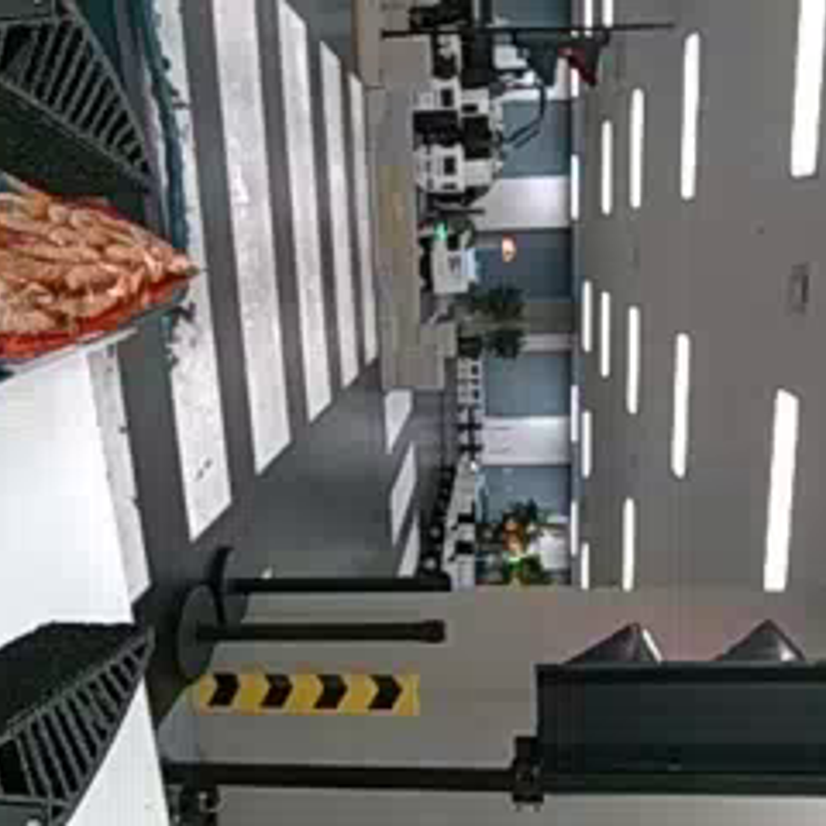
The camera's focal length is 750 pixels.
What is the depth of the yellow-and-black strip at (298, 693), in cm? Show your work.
Actual size ~ 78.6 cm
Edges: (191, 693), (418, 693)
Apparent size = 418 - 191 = 227 px
Depth = focal length * actual size / apparent size = 750 * 78.6 / 227 = 259.7 cm
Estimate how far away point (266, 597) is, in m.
3.28
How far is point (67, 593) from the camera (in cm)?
59.6
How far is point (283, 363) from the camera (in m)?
3.76
